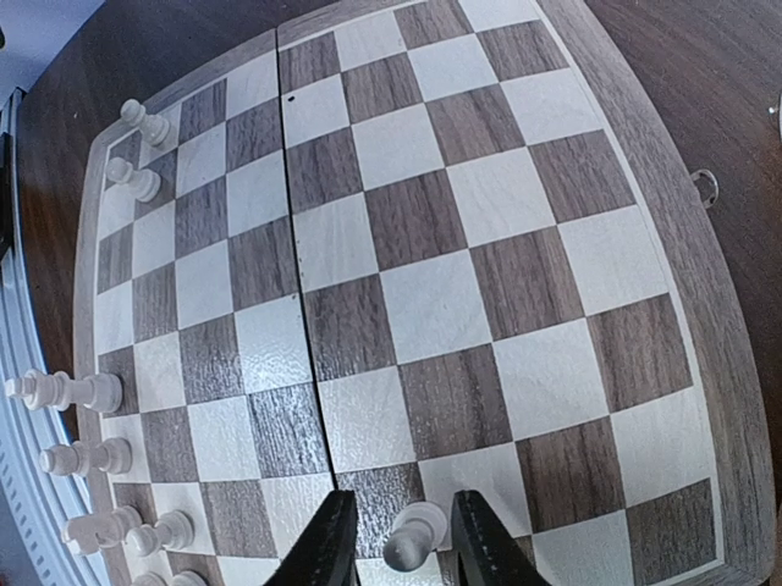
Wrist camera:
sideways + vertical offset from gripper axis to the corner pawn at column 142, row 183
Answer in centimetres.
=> Move the gripper 12.1 cm left and 6.6 cm up.
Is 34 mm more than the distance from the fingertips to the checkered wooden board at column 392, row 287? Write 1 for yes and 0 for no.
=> 0
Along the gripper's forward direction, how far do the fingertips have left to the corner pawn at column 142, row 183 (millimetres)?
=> The corner pawn at column 142, row 183 is 108 mm ahead.
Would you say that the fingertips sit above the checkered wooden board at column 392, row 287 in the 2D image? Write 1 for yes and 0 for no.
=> 0.
